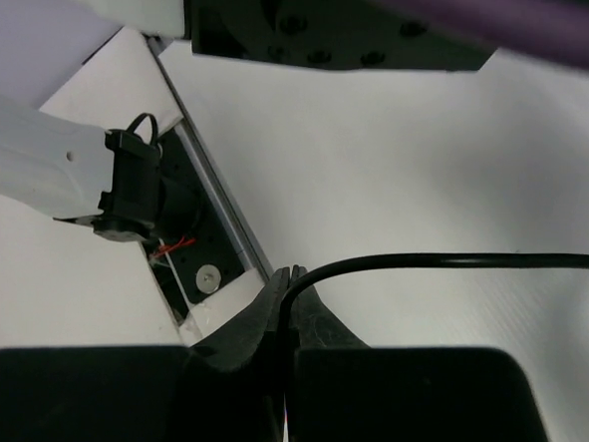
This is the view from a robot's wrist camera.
Say which is nearer to the lens: the spot at (94, 116) or the spot at (576, 381).
(A) the spot at (576, 381) (B) the spot at (94, 116)
A

What is the depth value of the spot at (501, 273)?
(A) 0.31 m (B) 0.19 m (C) 0.12 m
A

How far do you reckon the spot at (505, 232) is from the spot at (17, 191)?
(A) 0.13 m (B) 0.35 m (C) 0.18 m (D) 0.25 m
B

Depth to the spot at (548, 184), please.
(A) 0.53 m (B) 0.30 m
B

camera to the spot at (510, 87) distance pls
(A) 0.63 m (B) 0.33 m (C) 0.17 m (D) 0.09 m
B

What's the depth to the spot at (505, 232)?
(A) 0.66 m (B) 0.31 m
B

